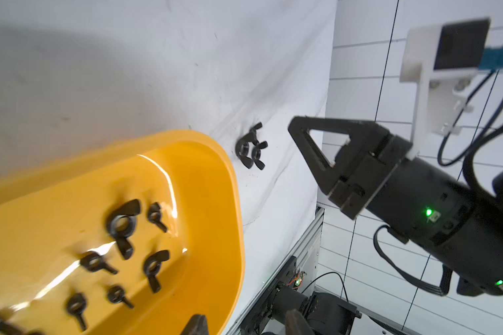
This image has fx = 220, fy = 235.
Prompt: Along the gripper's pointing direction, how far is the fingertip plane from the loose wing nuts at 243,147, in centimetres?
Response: around 20.0 cm

